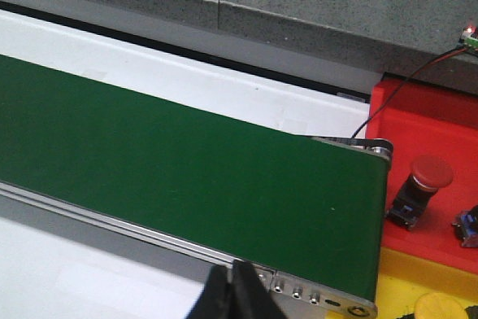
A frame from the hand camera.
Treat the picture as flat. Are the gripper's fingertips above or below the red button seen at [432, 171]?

Below.

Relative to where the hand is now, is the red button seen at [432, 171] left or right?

right

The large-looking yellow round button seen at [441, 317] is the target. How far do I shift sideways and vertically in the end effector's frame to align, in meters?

0.146 to the right and 0.116 down

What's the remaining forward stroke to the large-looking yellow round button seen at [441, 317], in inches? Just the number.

5.4

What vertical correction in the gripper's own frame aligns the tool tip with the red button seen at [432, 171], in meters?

0.046 down

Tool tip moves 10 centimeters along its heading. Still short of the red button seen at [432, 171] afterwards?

Yep.

